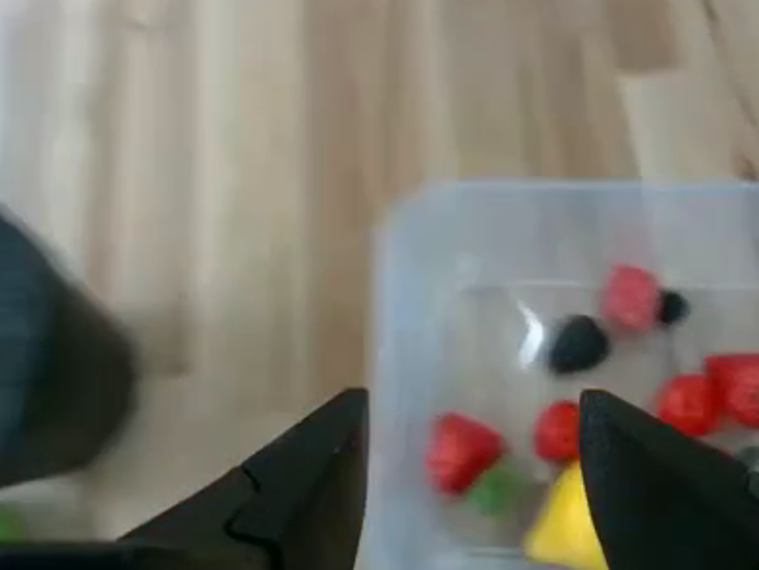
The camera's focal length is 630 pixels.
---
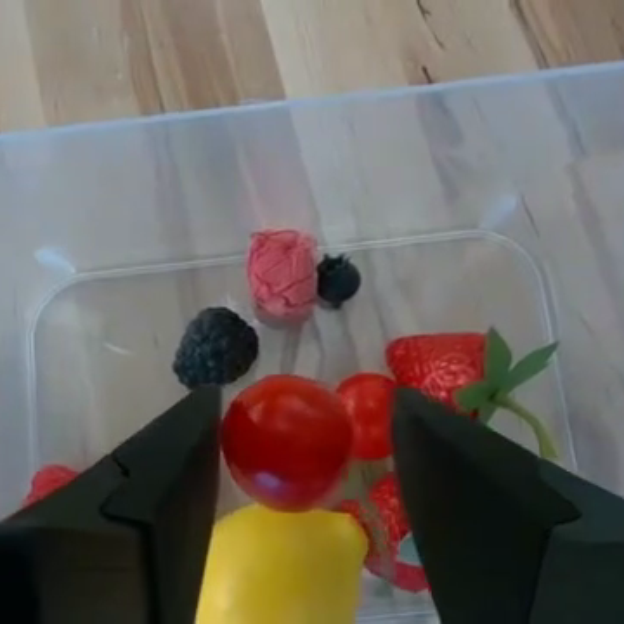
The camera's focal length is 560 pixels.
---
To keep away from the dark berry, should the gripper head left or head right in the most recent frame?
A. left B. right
B. right
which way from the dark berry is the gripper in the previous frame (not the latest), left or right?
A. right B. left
B. left
